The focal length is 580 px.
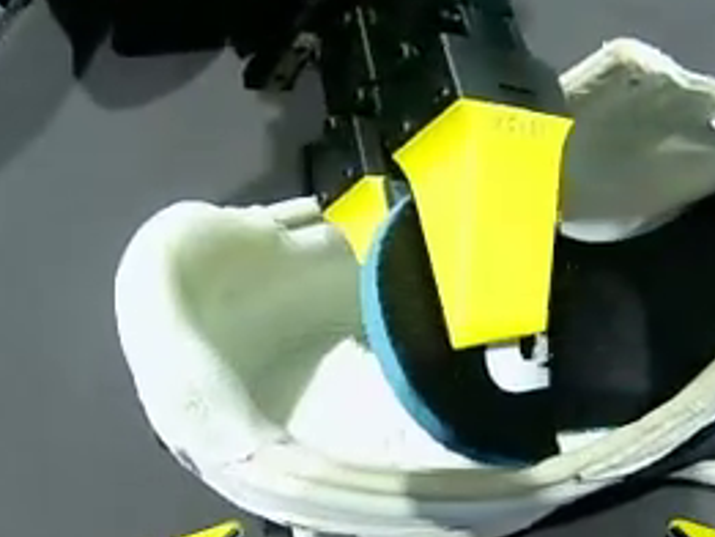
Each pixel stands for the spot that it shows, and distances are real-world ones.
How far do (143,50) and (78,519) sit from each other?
274 millimetres

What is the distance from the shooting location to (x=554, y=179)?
0.094 m

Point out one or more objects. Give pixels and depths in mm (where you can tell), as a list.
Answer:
- insole (387,332): 96 mm
- sneaker (253,395)

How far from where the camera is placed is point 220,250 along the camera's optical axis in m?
0.119

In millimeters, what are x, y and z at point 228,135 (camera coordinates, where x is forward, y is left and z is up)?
(279, 65, 66)

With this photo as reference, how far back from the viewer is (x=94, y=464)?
21.1 cm

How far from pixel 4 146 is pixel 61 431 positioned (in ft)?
0.705

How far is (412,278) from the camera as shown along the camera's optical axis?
0.100 meters

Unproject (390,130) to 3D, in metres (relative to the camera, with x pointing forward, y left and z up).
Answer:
(0.104, -0.005, 0.025)

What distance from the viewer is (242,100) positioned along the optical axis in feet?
0.953

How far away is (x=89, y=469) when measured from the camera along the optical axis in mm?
210

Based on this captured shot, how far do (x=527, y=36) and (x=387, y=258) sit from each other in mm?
227

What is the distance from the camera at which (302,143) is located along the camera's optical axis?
264mm

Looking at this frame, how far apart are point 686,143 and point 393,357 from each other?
0.309 ft

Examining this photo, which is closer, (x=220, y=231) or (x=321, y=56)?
(x=220, y=231)

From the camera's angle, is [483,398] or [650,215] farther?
[650,215]

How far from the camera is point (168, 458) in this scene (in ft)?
0.674

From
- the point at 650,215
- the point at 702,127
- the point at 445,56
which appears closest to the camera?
the point at 445,56
